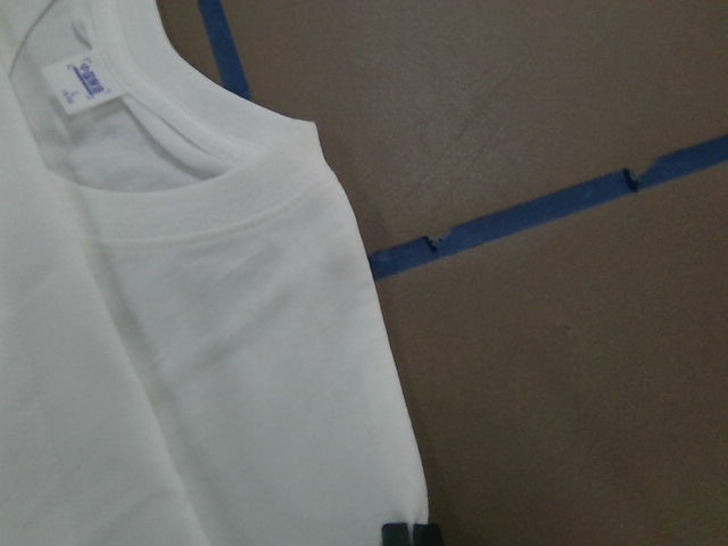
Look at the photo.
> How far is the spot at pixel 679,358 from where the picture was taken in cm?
Estimated at 16.8 centimeters.
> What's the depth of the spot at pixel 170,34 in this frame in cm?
I'd estimate 23.3 centimeters.
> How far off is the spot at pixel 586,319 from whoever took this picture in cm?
It's 17.5 centimeters away.
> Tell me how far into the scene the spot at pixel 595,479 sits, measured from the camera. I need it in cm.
Close to 15.8 centimeters.
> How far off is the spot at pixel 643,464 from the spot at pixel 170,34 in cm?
roughly 24.8 centimeters
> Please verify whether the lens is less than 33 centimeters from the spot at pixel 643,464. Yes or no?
Yes
